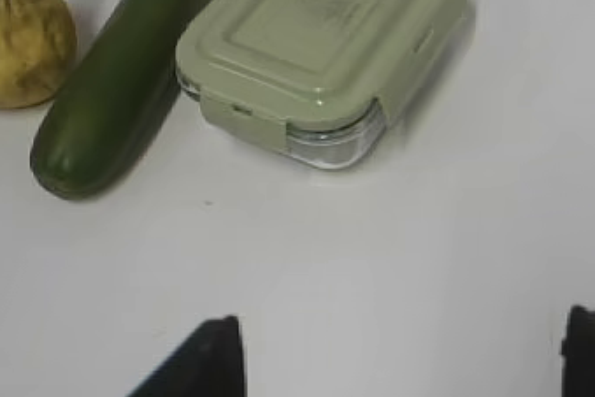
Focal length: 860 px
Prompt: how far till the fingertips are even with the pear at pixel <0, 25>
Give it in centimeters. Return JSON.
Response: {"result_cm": 31.4}

